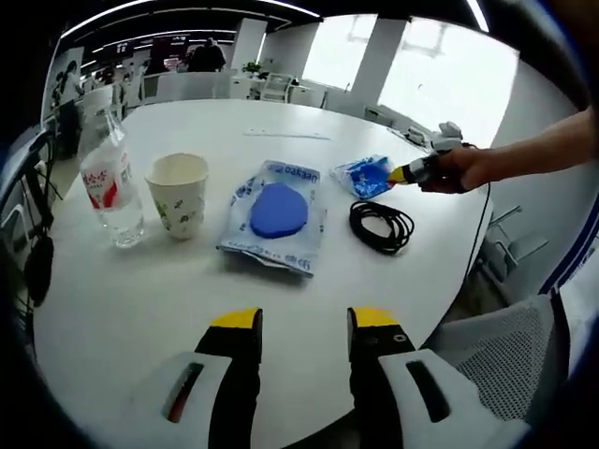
- How far back from the lens is point (282, 276) in centimetres? No need to be exact. Tell me briefly.
- The picture puts point (282, 276) at a depth of 20 cm.
- How far back from the lens is point (158, 187) in centimetres? No need to be exact. Tell me briefly.
- The picture puts point (158, 187) at a depth of 14 cm.
- How far back from the lens is point (176, 195) in centimetres? No need to be exact. Tell me briefly.
- The picture puts point (176, 195) at a depth of 15 cm.
- How far back from the lens is point (290, 217) in centimetres? No need to be exact. Tell me briefly.
- The picture puts point (290, 217) at a depth of 26 cm.
- How far back from the lens is point (260, 186) in centimetres? No need to be exact. Tell me briefly.
- The picture puts point (260, 186) at a depth of 30 cm.
- How far back from the lens is point (372, 265) in centimetres? No need to be exact. Tell me briefly.
- The picture puts point (372, 265) at a depth of 25 cm.
